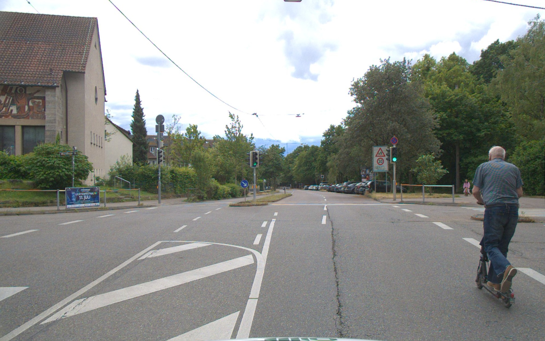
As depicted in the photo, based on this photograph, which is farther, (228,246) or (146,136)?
(146,136)

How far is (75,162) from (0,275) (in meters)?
17.9

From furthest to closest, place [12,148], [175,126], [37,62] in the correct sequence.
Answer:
[175,126] → [37,62] → [12,148]

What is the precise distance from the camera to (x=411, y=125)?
34832 mm

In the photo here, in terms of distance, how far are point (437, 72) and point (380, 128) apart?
30682 millimetres

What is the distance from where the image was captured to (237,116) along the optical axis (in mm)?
49153

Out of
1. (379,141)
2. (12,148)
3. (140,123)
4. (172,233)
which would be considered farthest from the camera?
(140,123)

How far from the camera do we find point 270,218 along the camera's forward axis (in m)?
14.8

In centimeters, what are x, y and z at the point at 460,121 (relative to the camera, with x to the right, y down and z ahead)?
(1729, -411, 4315)

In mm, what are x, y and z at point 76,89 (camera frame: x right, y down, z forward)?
(-14813, -5483, 33936)

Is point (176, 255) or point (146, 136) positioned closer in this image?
point (176, 255)

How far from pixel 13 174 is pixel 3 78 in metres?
9.54

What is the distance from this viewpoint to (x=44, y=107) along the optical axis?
3167 cm

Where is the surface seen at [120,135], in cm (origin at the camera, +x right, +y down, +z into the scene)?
(-2172, -429, 6352)

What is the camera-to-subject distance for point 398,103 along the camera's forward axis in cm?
3502

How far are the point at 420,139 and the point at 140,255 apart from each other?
102ft

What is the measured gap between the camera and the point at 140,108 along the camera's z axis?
78325mm

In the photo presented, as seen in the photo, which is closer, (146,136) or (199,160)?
(199,160)

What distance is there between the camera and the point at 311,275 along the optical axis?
6.70 meters

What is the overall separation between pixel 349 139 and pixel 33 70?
79.0ft

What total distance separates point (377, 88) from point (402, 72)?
2.43m

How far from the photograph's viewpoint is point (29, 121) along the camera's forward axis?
31.6 metres

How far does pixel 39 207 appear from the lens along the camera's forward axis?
21907 millimetres
